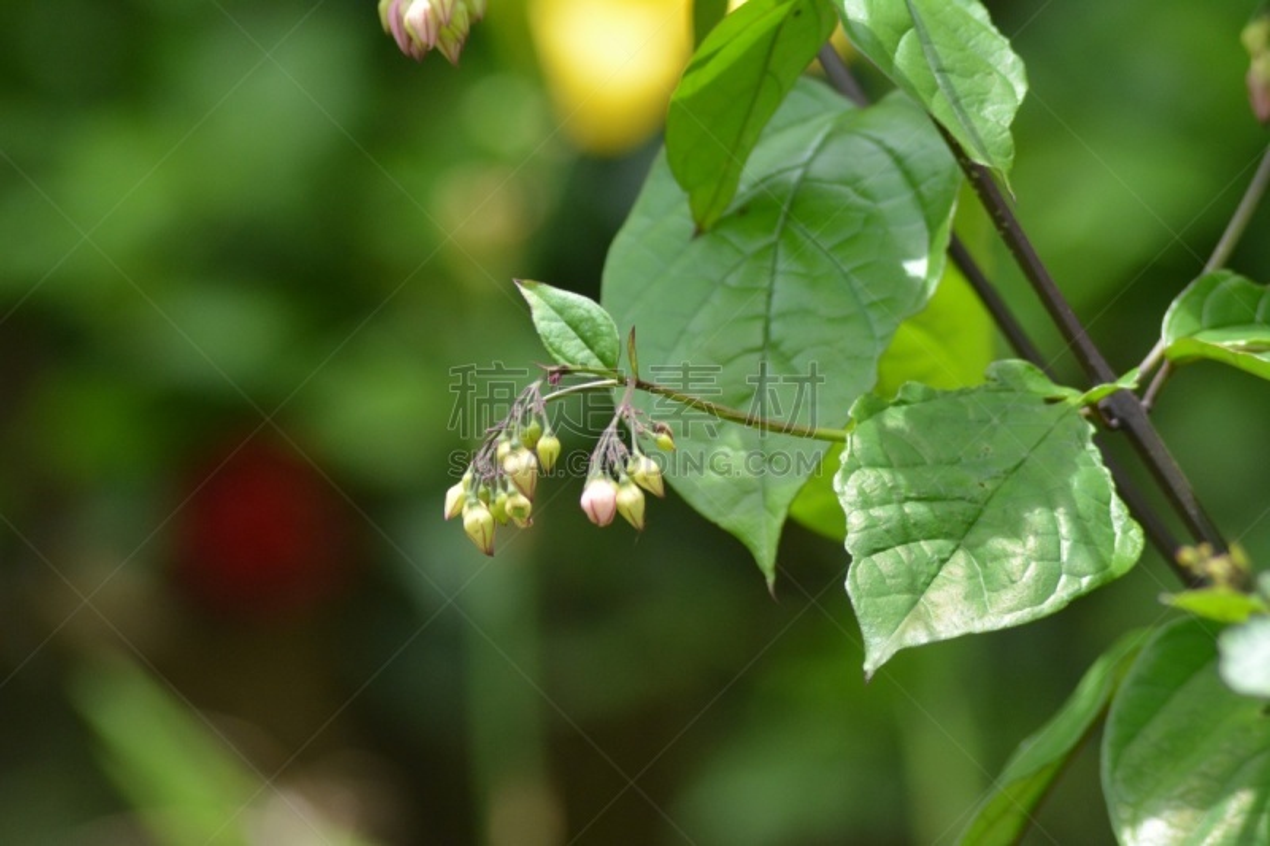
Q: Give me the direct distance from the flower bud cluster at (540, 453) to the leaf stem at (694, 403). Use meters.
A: Looks like 0.036 m.
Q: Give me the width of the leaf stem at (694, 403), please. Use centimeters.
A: I'd say 0.2 cm.
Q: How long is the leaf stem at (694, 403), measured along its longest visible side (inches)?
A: Best guess, 2.6 in.
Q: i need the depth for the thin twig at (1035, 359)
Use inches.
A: 19.5 in.
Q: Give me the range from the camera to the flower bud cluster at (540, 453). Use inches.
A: Its depth is about 17.3 in.
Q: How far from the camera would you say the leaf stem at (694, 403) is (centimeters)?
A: 45.0 cm from the camera.
